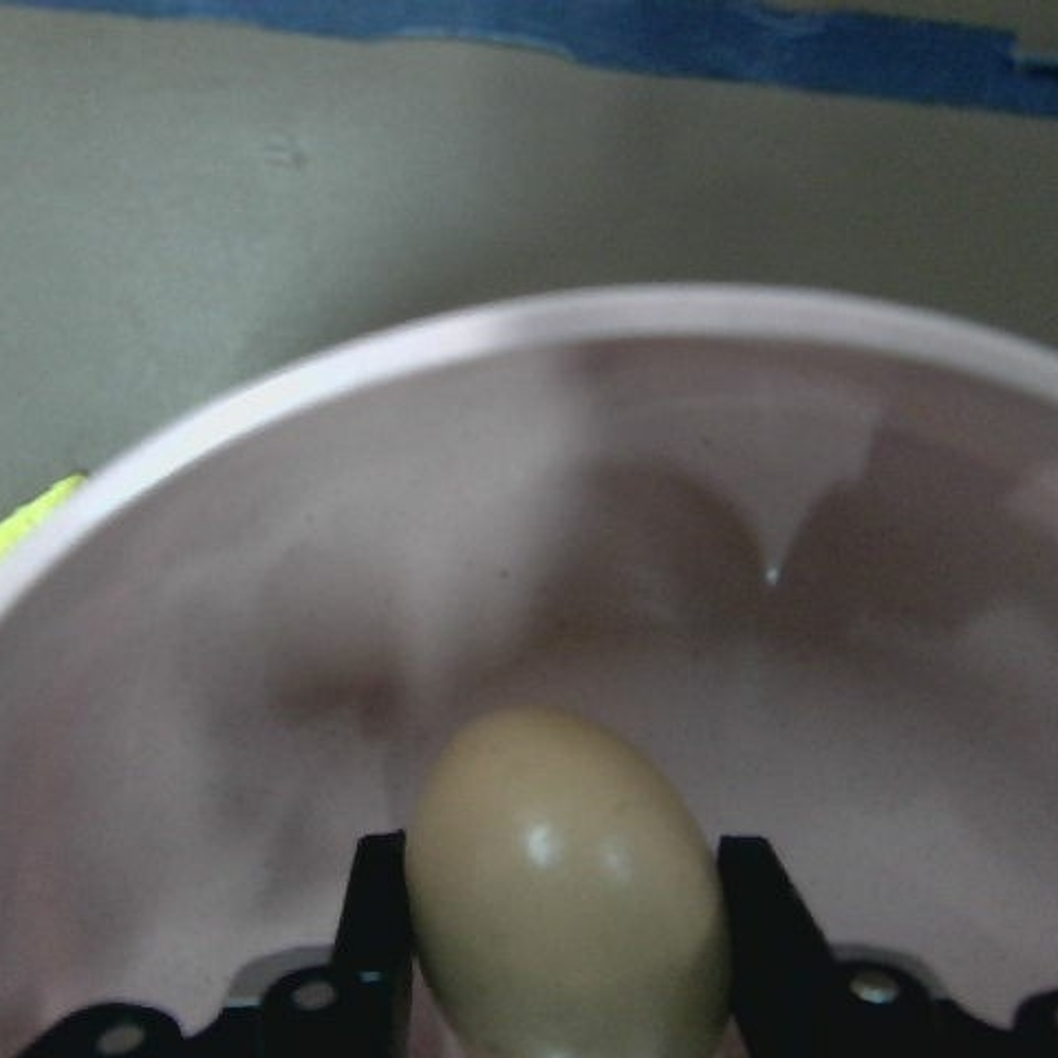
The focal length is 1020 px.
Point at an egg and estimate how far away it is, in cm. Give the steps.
Position in the image: (571, 937)
Opposite edges: (408, 882), (717, 882)
Size in the image = 717 - 408 = 309 px
Actual size ≈ 3.9 cm
Depth = focal length × actual size / size in the image = 1020 × 3.9 / 309 = 12.9 cm
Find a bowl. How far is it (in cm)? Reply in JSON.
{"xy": [845, 549], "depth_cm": 14.7}
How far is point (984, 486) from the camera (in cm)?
14.7
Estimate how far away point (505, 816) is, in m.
0.128
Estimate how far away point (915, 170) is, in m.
0.137
